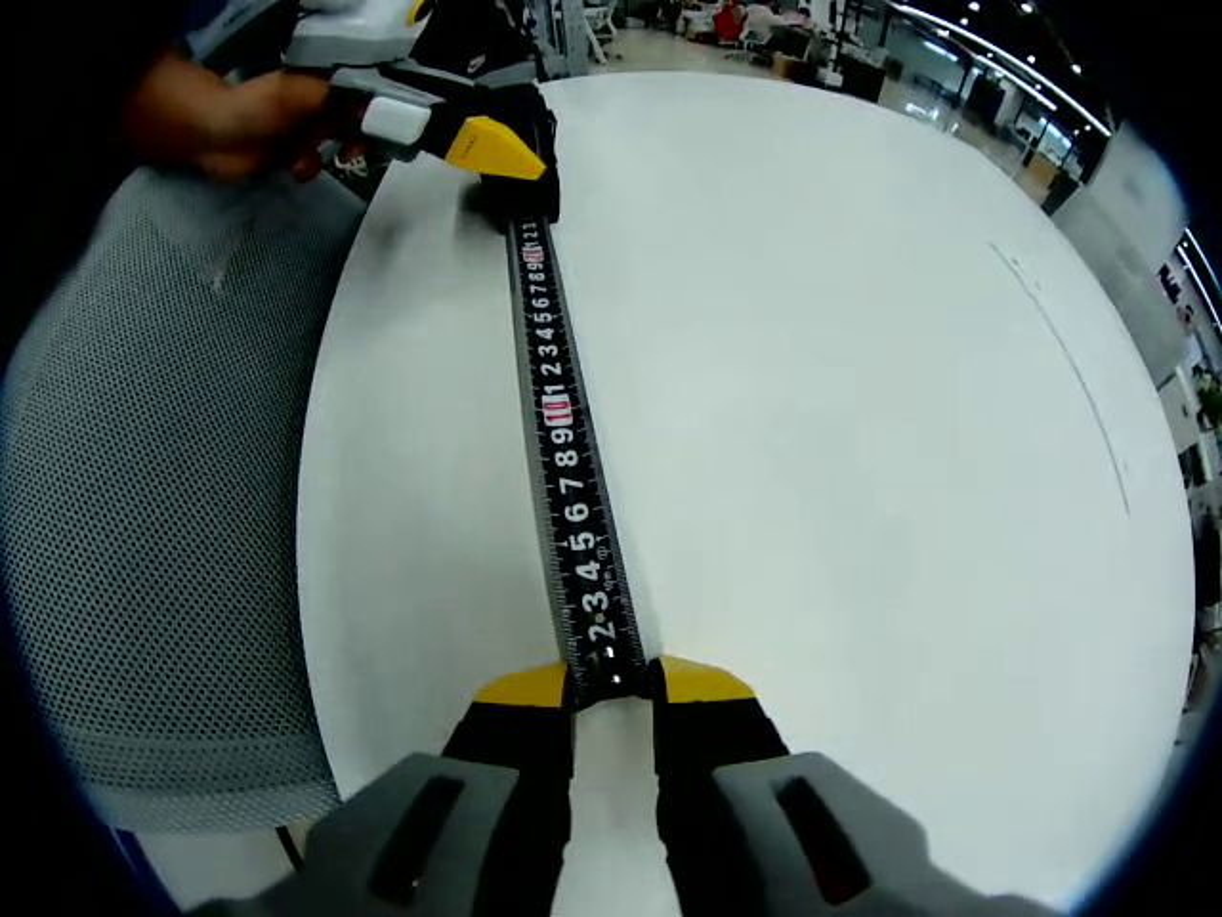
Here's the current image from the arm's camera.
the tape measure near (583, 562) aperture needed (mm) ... 24
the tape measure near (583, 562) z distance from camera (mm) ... 127
